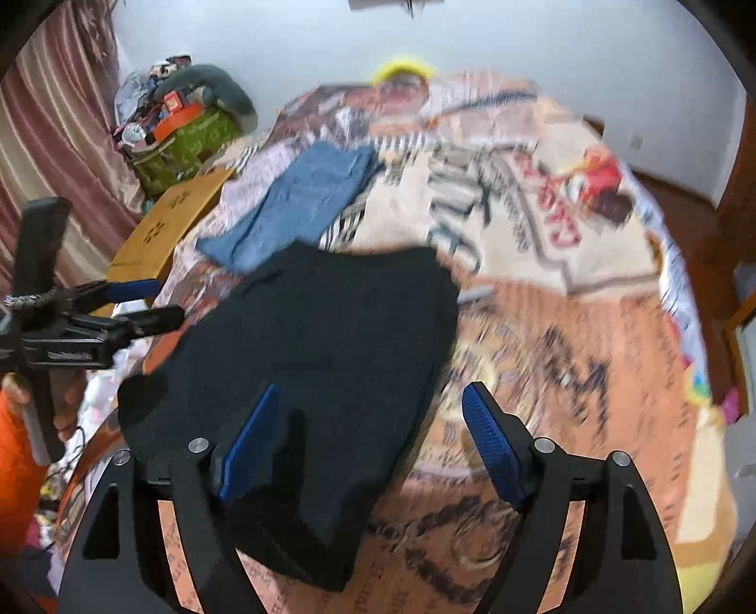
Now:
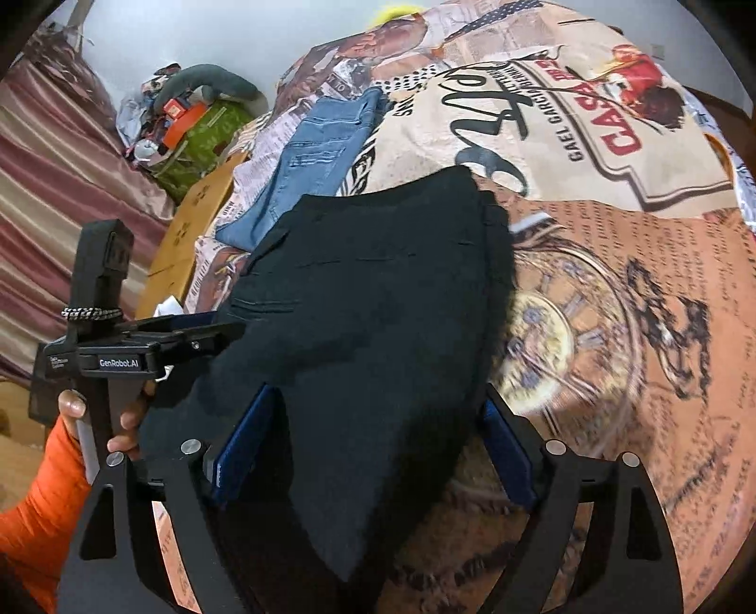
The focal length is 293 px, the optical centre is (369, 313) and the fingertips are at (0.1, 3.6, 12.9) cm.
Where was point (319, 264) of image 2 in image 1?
[307, 303]
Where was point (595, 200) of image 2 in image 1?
[531, 282]
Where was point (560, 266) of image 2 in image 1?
[493, 328]
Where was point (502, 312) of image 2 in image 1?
[446, 356]
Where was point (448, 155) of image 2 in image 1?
[423, 230]
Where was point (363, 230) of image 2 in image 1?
[352, 283]
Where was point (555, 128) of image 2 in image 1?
[513, 221]
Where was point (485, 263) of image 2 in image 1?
[439, 321]
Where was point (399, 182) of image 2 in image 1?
[381, 244]
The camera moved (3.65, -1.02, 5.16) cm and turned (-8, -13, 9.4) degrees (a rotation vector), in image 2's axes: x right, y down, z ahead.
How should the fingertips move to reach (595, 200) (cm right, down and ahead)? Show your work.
Same point in image 1: (531, 282)
Lens distortion: too large to triangulate
Depth ≈ 15.0 cm
Right of the camera ≈ 16.1 cm
Down from the camera ≈ -8.1 cm
Offset = (right, down, depth) − fingertips = (16.1, -8.1, 15.0) − (0.1, 3.6, 12.9) = (16.0, -11.7, 2.1) cm
Between the fingers? no
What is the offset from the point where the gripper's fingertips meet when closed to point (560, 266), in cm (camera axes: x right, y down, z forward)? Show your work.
Same point in image 1: (493, 328)
Lens distortion: too large to triangulate
Depth ≈ 12.7 cm
Right of the camera ≈ 9.9 cm
Down from the camera ≈ -2.4 cm
Offset = (right, down, depth) − fingertips = (9.9, -2.4, 12.7) − (0.1, 3.6, 12.9) = (9.8, -6.0, -0.2) cm
Between the fingers? no
